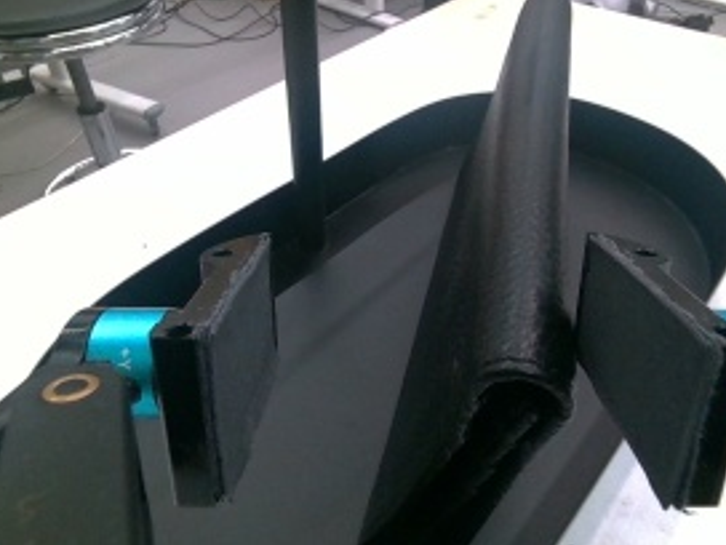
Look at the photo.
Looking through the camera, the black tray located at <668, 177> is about 26.7 centimeters away.
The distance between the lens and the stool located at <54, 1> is 83.9 centimeters.
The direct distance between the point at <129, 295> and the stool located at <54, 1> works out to 83.7 centimeters.
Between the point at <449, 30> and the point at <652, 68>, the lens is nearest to the point at <652, 68>.
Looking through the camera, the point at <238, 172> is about 33.2 centimeters away.
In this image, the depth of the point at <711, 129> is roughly 32.7 centimeters.
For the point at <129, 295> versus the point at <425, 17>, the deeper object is the point at <425, 17>.
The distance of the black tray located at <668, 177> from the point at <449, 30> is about 25.8 centimeters.
